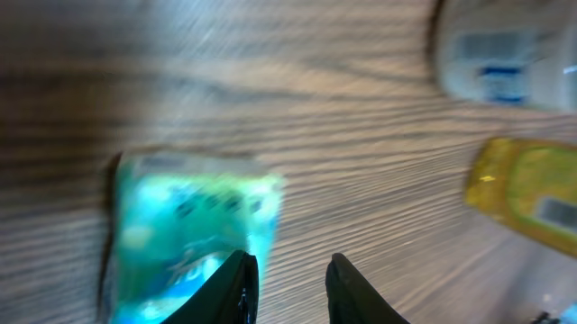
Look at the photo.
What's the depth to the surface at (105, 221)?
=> 10.0 cm
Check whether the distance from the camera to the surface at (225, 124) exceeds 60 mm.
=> Yes
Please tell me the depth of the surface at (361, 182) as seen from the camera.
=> 15.7 cm
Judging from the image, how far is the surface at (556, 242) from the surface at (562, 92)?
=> 10.5 cm
